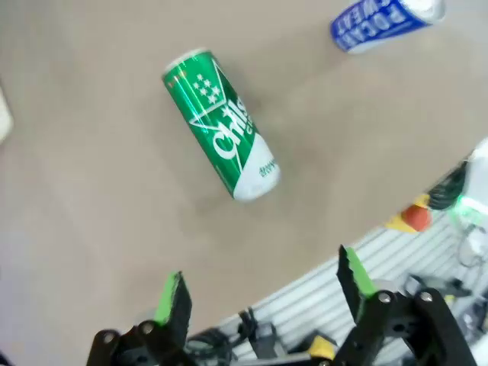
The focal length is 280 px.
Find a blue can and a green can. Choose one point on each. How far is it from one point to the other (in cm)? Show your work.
Blue can: at (385, 17), depth ≈ 16.5 cm
Green can: at (221, 137), depth ≈ 22.3 cm
Gap across the image ≈ 15.5 cm
Depth gap = 22.3 - 16.5 = 5.8 cm
Distance = √(gap across the image² + depth gap²) = √(15.5² + 5.8²) = 16.5 cm
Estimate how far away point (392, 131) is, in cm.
28.8
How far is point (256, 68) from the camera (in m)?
0.262
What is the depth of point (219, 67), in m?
0.223
